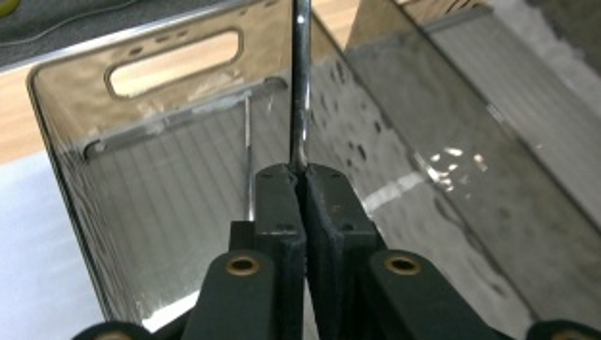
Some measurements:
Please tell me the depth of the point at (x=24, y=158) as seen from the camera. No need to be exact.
About 10 in.
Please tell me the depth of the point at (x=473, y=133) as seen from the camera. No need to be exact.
About 9 in.
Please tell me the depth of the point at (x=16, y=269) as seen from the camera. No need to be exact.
About 9 in.
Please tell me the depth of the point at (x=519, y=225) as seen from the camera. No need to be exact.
About 9 in.
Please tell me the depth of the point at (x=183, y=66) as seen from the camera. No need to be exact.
About 10 in.
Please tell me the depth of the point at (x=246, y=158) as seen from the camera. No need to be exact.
About 11 in.
